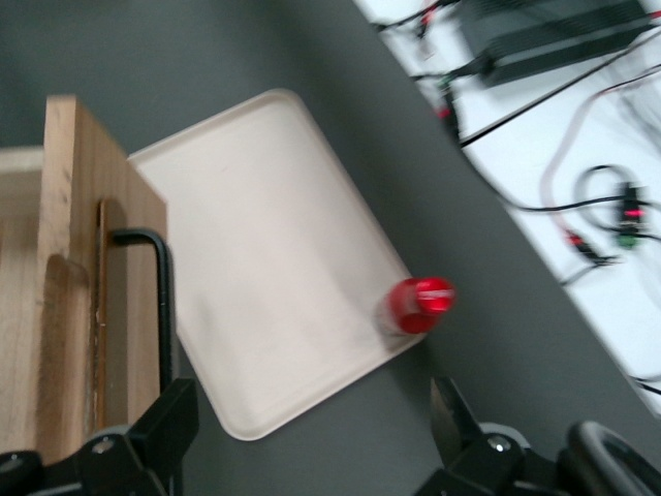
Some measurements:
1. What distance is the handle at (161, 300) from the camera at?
240 millimetres
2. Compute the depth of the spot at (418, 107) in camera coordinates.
553 millimetres
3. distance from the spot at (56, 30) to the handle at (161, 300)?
550 millimetres
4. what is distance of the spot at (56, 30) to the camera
560 millimetres
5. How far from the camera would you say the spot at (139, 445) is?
104 millimetres
